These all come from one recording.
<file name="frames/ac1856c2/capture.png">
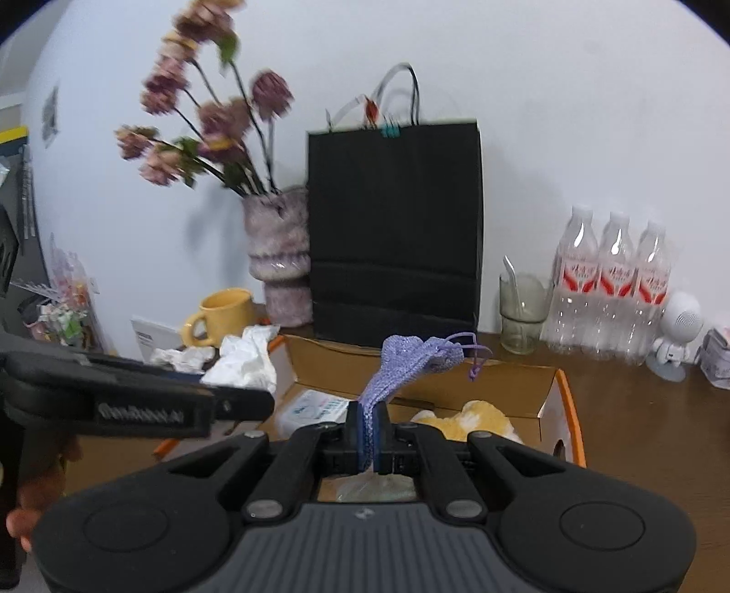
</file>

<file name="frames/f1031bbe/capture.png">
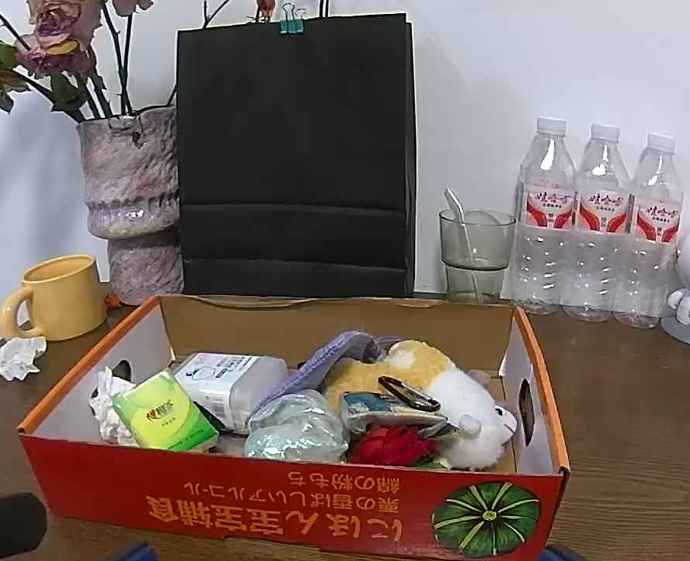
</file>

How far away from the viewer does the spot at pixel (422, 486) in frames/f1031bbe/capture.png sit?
11.1 inches.
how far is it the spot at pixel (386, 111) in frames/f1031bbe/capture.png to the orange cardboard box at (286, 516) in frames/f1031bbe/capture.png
15.7 inches.
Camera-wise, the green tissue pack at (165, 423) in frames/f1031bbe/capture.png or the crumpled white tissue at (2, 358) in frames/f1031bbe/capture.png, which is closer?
The green tissue pack.
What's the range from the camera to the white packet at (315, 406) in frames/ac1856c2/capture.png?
13.2 inches.
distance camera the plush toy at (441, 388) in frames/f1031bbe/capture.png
15.7 inches.
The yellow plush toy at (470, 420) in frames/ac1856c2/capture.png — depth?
11.1 inches.
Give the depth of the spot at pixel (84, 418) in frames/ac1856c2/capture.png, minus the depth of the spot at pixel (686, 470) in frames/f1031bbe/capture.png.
-11.6 inches.
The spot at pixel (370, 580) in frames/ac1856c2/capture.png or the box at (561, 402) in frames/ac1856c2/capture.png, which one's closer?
The spot at pixel (370, 580) in frames/ac1856c2/capture.png.
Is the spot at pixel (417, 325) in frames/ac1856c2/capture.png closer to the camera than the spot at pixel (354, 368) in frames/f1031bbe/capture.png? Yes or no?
No.
